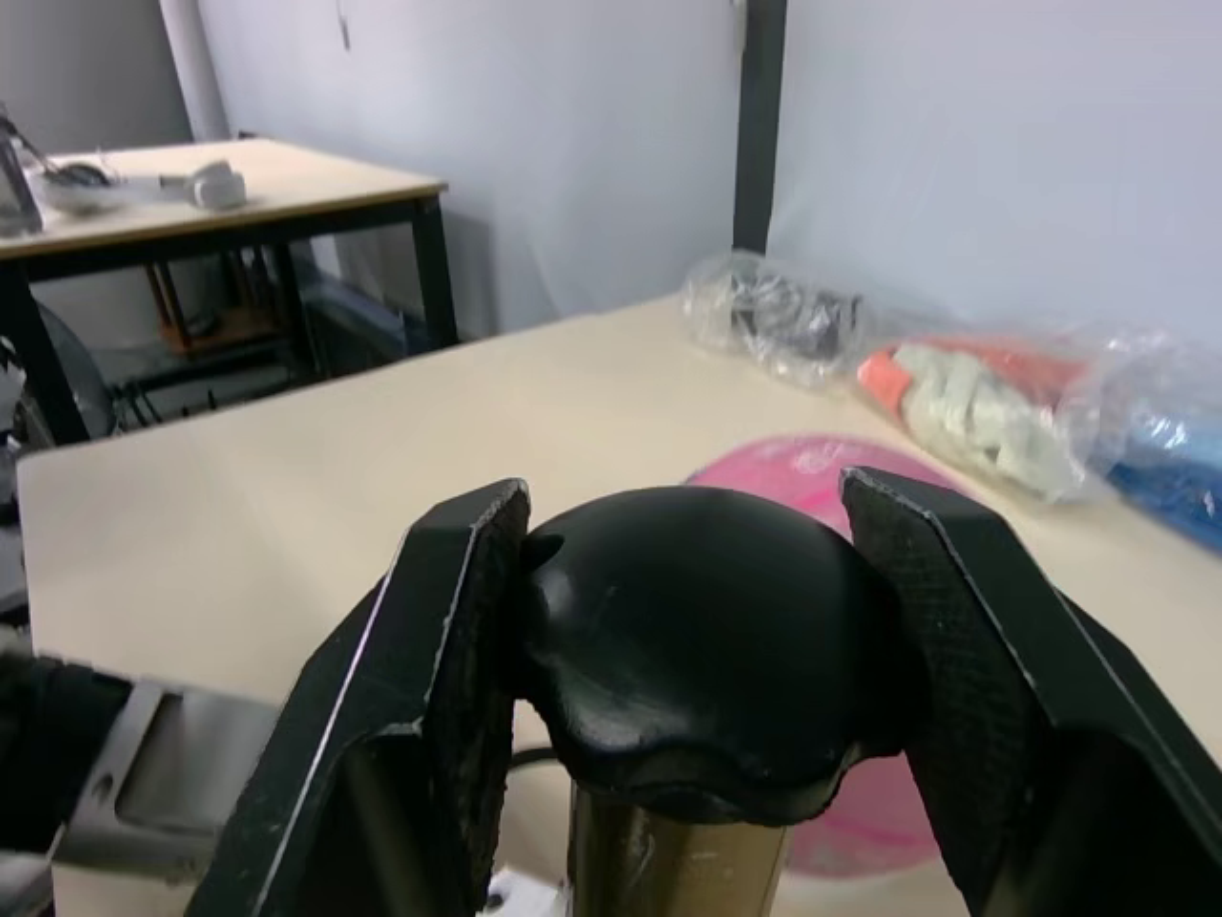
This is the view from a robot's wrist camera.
Quick one: depth of the rounded black handle located at (690, 640)?
3 inches
Let me know whether the rounded black handle located at (690, 640) exceeds 3 inches in width.
no
